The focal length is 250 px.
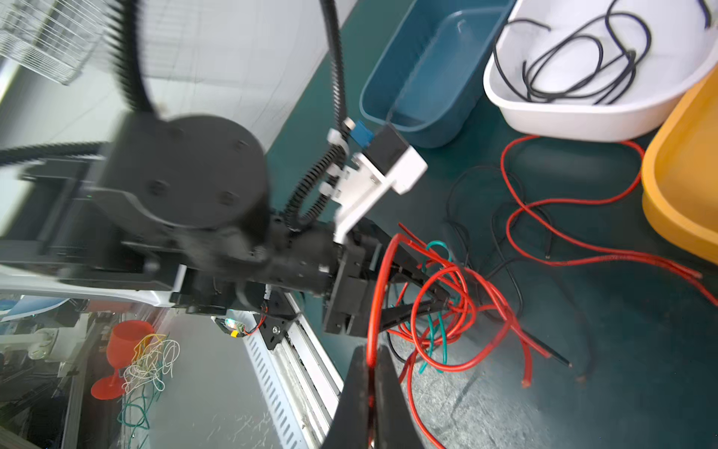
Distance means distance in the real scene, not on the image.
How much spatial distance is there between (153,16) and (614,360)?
2.596 feet

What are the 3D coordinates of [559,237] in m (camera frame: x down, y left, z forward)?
(0.019, -0.185, 0.246)

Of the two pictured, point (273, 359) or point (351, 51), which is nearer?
point (273, 359)

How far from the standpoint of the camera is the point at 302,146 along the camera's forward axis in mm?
567

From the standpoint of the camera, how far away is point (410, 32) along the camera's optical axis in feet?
1.300

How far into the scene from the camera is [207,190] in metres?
0.117

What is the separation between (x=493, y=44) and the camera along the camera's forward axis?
28.5 centimetres

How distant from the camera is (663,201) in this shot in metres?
0.166

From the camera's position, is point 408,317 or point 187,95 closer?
point 408,317

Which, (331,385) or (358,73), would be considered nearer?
(331,385)

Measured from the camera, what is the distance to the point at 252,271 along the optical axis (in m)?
0.177

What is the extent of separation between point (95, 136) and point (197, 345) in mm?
439

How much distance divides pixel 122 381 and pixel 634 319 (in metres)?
1.053

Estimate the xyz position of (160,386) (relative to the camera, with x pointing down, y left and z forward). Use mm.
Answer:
(366, 484, 576)

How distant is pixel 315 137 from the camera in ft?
1.799

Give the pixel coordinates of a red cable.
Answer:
[379,279]

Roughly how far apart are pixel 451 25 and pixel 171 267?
19.15 inches

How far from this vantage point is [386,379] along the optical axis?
7.4 centimetres
